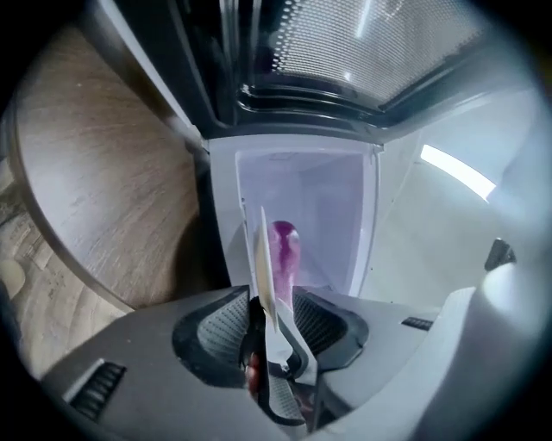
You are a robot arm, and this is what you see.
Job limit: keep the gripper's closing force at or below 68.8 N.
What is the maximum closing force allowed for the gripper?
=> 68.8 N
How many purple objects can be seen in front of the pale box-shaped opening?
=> There is one purple object.
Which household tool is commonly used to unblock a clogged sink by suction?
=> A plunger
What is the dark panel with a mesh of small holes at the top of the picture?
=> It looks like the open door of a microwave.
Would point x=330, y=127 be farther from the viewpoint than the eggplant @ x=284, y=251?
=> no
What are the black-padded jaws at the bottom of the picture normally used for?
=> They are used for gripping and holding objects.
